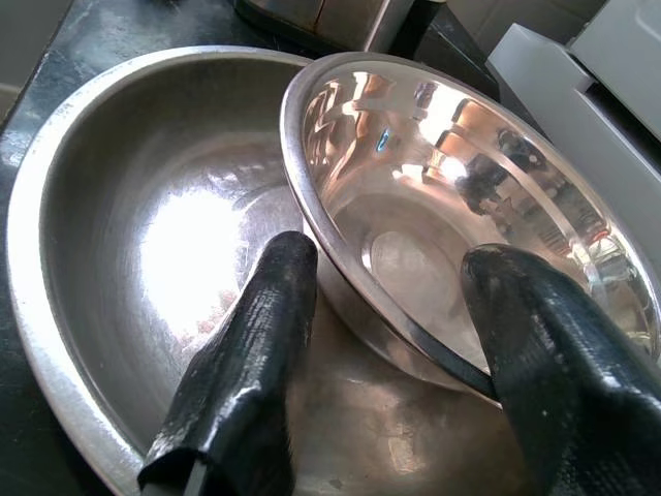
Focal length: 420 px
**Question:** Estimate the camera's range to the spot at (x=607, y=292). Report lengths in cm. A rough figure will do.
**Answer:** 15 cm.

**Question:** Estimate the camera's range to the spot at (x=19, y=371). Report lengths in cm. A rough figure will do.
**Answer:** 10 cm.

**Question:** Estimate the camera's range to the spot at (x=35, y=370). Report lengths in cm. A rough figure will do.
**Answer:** 7 cm.

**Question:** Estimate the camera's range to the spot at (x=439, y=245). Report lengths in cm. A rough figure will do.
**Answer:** 17 cm.

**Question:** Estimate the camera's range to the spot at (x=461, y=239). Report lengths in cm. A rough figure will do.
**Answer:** 17 cm.

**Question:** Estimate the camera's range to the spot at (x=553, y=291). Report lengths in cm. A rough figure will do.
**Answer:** 7 cm.

